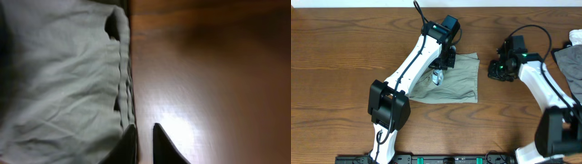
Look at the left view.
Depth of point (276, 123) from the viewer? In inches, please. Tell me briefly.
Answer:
Measured from the camera, point (276, 123) is 5.3 inches away.
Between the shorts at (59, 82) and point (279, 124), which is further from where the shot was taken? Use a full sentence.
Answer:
When point (279, 124) and the shorts at (59, 82) are compared by camera distance, the farther is the shorts at (59, 82).
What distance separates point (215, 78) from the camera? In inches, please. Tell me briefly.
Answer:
The camera is separated from point (215, 78) by 5.6 inches.
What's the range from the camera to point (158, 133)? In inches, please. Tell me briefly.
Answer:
The image puts point (158, 133) at a depth of 3.1 inches.
